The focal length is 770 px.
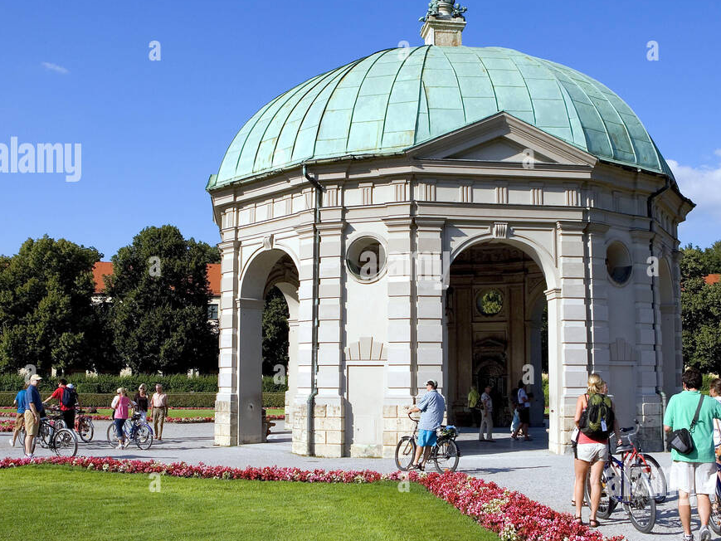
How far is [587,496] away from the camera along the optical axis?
43.1 feet

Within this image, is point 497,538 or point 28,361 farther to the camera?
point 28,361

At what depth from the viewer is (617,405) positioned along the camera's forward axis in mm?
22305

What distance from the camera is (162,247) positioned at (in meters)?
65.1

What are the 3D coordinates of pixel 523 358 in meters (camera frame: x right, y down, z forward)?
(6.67, 3.58, 31.06)

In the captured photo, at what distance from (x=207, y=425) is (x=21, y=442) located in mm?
10384

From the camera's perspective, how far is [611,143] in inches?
924

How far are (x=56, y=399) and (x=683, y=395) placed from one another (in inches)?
792

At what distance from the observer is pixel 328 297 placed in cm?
2216

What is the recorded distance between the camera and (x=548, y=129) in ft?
74.9

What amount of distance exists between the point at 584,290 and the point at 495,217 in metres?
3.32

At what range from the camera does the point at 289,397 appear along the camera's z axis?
106ft

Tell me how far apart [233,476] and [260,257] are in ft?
31.0

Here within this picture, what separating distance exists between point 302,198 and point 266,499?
11082 mm

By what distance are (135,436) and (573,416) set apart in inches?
551

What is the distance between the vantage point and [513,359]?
1227 inches

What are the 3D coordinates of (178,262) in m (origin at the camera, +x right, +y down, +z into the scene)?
(-14.89, -0.62, 64.39)

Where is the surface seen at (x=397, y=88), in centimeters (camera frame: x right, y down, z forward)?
(114, -556, 2376)

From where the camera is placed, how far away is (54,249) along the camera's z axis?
212 ft

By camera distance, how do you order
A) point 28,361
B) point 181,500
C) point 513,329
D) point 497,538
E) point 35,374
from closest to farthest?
1. point 497,538
2. point 181,500
3. point 35,374
4. point 513,329
5. point 28,361

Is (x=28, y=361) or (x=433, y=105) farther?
(x=28, y=361)

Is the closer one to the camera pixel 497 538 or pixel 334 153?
pixel 497 538

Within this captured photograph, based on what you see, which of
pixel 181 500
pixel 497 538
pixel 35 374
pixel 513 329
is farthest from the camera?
pixel 513 329
